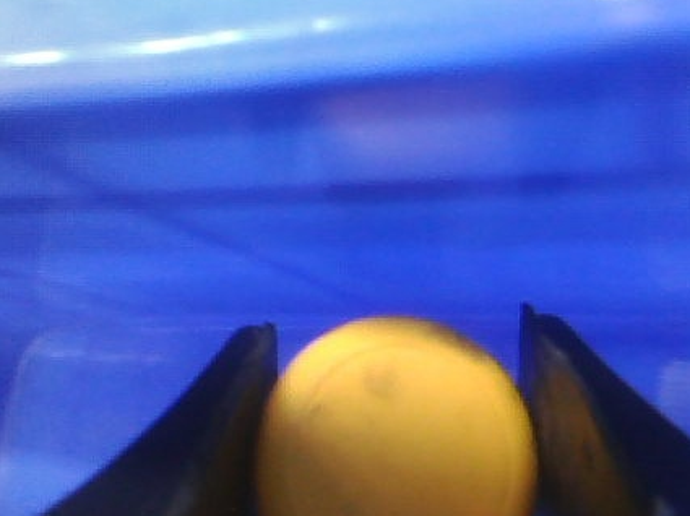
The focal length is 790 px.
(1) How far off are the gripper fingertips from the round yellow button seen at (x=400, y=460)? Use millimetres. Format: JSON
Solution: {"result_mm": 31}
